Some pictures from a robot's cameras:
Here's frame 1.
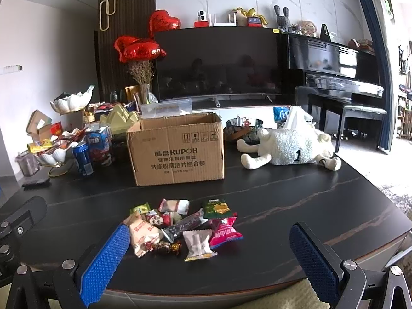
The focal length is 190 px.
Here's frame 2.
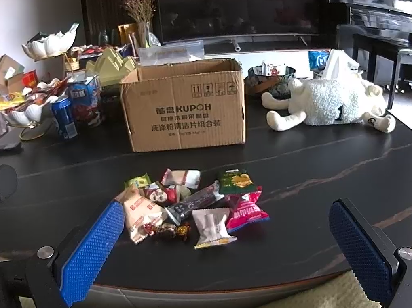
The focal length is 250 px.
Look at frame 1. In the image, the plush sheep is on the right.
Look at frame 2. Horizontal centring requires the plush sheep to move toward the left.
